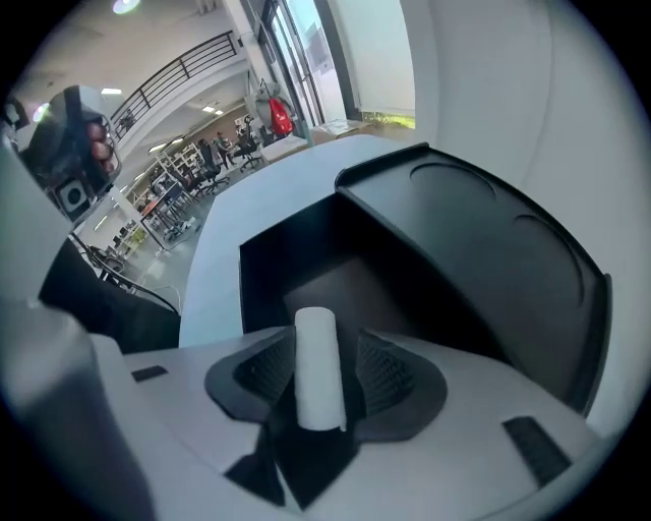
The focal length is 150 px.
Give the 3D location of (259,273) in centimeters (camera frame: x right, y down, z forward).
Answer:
(-7.7, 1.8, 16.8)

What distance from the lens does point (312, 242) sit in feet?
0.574

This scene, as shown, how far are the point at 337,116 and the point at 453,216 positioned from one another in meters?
1.852

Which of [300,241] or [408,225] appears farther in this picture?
[300,241]

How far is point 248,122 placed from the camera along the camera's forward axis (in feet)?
8.731

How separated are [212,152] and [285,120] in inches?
79.57

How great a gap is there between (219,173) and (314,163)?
3814 mm

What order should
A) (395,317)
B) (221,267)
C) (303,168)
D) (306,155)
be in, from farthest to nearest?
(306,155) → (303,168) → (221,267) → (395,317)

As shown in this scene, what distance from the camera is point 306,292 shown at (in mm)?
178

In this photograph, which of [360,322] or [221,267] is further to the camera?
[221,267]

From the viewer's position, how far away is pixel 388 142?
0.371m

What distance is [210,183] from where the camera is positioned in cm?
295.9

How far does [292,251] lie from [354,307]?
0.303ft

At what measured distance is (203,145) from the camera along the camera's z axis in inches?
87.66

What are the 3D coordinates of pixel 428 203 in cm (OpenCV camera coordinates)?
(8.1, -4.3, 10.5)

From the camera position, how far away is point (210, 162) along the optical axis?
2540 mm

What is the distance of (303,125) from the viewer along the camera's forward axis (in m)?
0.488
